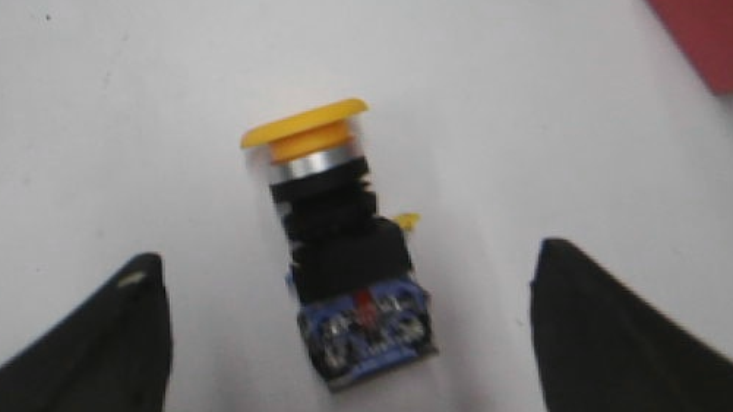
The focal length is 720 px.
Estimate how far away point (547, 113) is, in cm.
24.0
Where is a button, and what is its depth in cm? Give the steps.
Position in the image: (337, 240)
Edges: (308, 110), (389, 369)
Apparent size = √((389 − 308)² + (369 − 110)²) = 271 px
Real size ≈ 7.6 cm
Depth = focal length × real size / apparent size = 720 × 7.6 / 271 = 20.2 cm
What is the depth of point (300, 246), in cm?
21.2
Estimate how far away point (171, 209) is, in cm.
22.2
